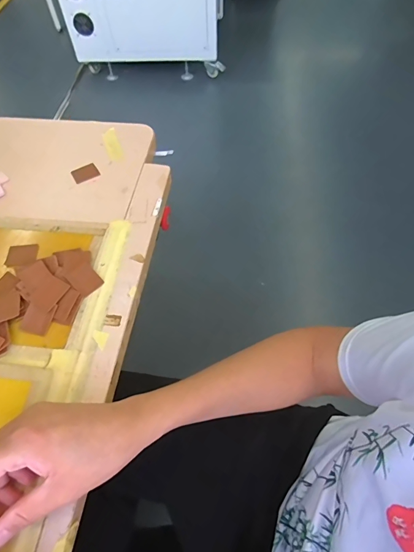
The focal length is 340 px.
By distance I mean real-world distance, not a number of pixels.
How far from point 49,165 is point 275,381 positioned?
1.531ft

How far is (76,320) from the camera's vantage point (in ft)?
1.294

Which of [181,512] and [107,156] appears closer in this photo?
[181,512]

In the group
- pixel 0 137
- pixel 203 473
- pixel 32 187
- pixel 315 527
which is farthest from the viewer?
pixel 0 137

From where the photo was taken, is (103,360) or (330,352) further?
(330,352)

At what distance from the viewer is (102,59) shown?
6.952 ft

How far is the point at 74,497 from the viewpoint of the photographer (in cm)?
27.5

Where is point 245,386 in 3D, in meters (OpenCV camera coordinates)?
(0.042, 0.120, 0.375)

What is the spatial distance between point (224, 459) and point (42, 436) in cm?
28.0

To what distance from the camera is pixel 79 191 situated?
51.4 cm

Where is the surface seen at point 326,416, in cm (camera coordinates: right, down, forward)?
(17.9, 21.0, 51.6)

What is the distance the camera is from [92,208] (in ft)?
1.627

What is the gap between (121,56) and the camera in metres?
2.086

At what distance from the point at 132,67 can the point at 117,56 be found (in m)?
0.107

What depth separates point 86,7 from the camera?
1875 millimetres

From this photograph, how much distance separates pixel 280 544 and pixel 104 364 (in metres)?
0.267

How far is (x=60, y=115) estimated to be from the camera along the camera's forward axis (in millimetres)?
2369

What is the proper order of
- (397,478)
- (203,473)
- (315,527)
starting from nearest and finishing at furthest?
1. (397,478)
2. (315,527)
3. (203,473)

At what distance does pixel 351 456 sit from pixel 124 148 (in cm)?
52.5

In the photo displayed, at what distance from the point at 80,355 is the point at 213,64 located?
2175mm

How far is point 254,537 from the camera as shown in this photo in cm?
41.7

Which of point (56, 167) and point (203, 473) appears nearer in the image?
point (203, 473)

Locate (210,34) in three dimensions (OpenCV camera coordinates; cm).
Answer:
(1.9, -135.7, 194.8)
